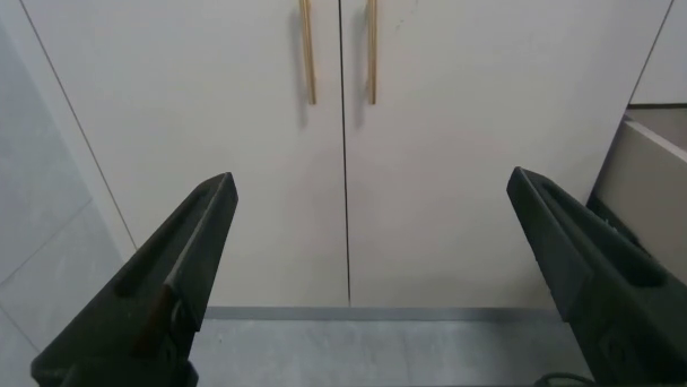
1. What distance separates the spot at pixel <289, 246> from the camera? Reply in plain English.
It's 26.2 inches away.
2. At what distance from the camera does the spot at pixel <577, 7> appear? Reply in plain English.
Approximately 17.2 inches.
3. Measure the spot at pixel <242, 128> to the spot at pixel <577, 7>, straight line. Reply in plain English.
Looks like 18.0 inches.
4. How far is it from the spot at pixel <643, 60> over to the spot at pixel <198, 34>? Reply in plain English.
approx 22.5 inches
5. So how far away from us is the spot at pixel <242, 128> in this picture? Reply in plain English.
Around 21.2 inches.
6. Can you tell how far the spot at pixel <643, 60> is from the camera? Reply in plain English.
I'd say 18.5 inches.
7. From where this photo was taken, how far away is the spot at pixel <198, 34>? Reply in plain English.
18.5 inches, roughly.
